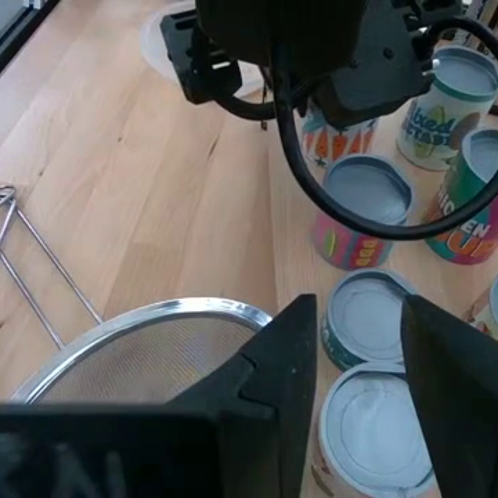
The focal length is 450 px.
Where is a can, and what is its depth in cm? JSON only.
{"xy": [447, 111], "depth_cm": 36.0}
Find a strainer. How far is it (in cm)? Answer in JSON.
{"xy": [133, 361], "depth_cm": 29.8}
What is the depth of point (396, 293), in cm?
30.2
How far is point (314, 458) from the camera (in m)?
0.245
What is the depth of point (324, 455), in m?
0.216
